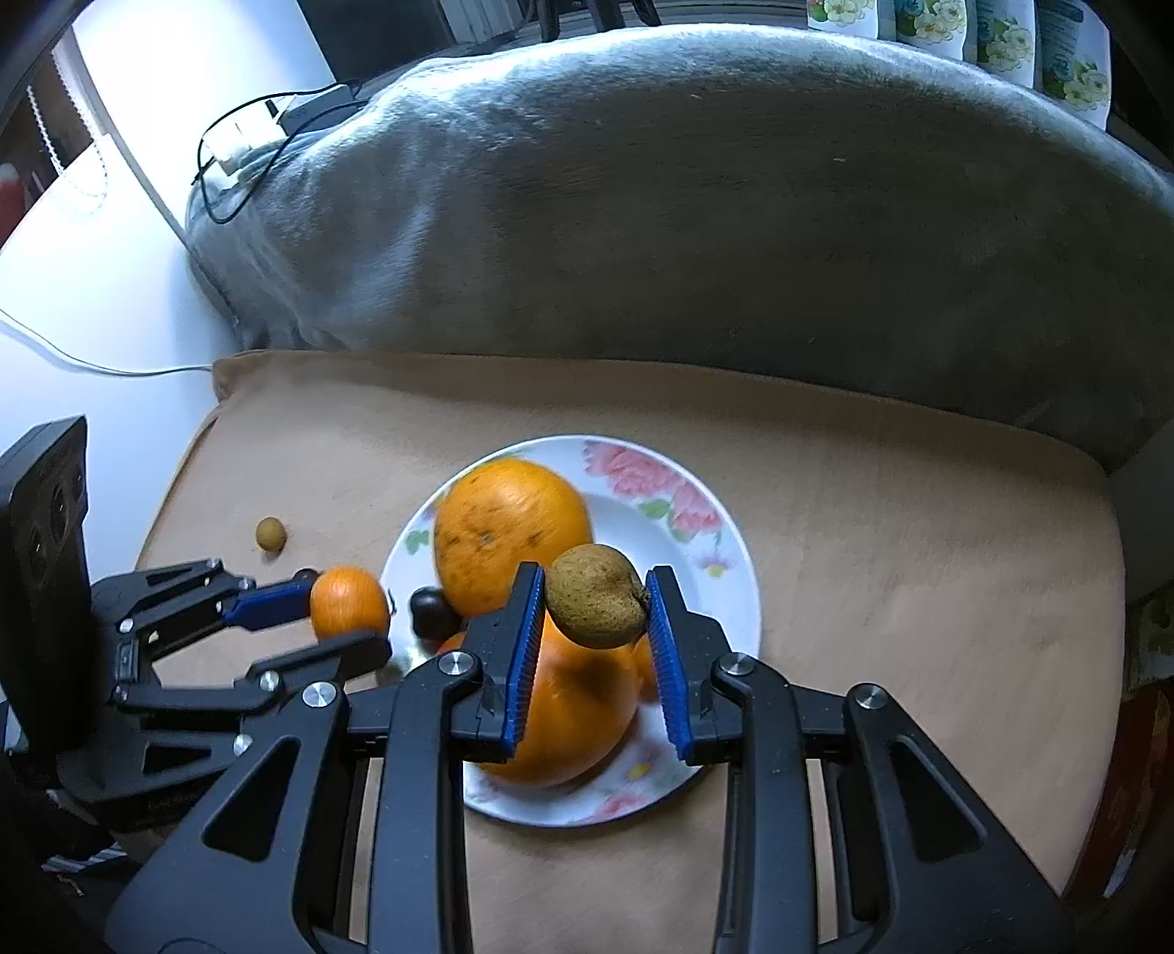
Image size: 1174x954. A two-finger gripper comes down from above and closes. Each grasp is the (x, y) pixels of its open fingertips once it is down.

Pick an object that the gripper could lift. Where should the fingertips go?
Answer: [[263, 564], [287, 509]]

